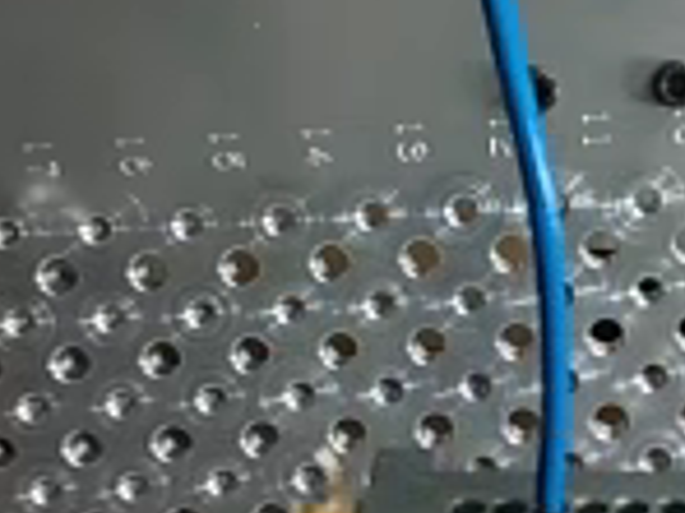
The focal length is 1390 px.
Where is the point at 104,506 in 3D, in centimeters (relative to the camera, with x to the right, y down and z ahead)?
(-5.4, 5.8, 33.2)

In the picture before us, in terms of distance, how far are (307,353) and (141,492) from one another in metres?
0.053

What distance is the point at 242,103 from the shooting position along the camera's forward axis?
0.308 m

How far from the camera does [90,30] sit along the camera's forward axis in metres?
0.311

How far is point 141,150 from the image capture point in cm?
31.4

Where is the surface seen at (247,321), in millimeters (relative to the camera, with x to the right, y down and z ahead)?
(-21, 15, 318)

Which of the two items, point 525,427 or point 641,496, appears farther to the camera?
point 525,427

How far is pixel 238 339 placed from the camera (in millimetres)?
319

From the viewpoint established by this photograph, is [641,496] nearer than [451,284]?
Yes

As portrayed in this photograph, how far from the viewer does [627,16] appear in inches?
11.42

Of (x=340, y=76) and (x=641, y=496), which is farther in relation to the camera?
(x=340, y=76)

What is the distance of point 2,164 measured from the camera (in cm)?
32.0

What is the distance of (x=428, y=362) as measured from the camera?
1.025ft

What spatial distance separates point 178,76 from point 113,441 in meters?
0.084

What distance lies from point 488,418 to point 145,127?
0.098 metres

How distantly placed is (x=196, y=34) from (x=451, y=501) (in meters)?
0.190

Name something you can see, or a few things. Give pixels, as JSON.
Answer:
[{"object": "blue cable", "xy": [539, 177]}]

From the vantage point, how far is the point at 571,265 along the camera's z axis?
0.303 m
